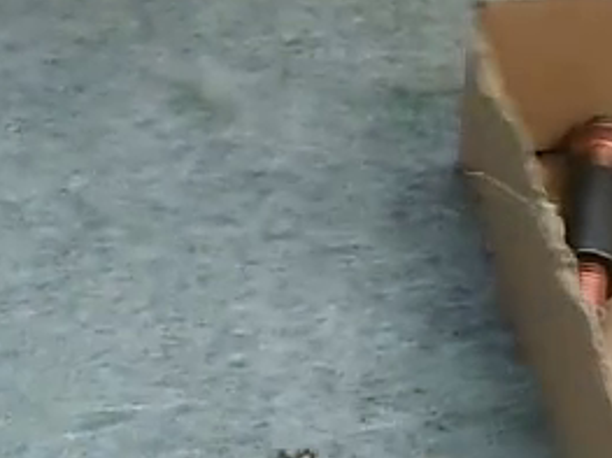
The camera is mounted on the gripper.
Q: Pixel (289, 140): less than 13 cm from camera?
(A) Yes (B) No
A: (B)
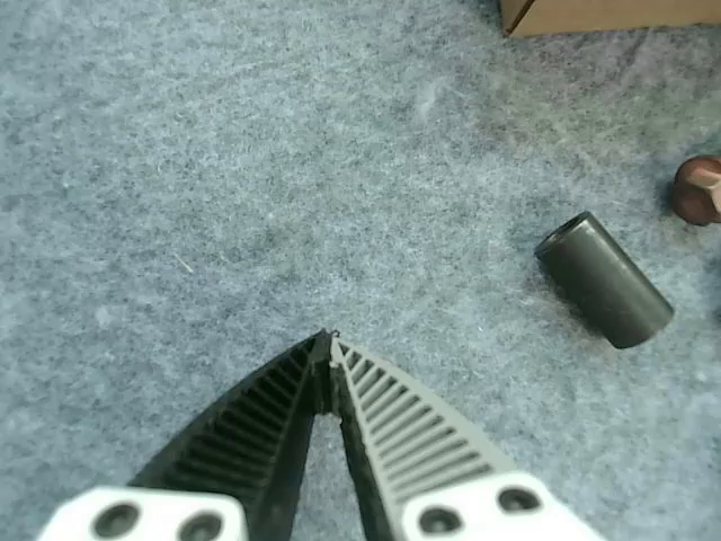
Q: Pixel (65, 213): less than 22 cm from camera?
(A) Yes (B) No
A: (A)
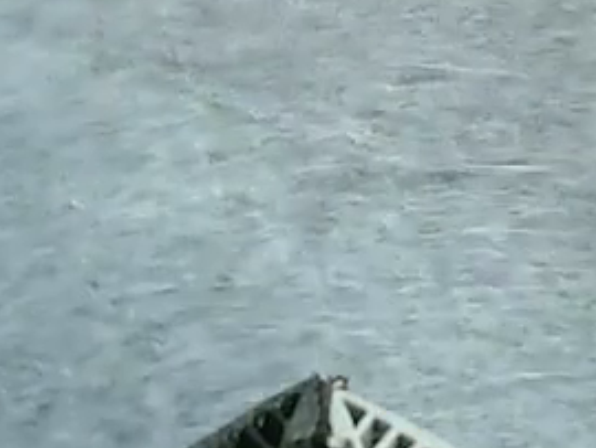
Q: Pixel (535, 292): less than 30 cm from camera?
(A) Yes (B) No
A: (A)
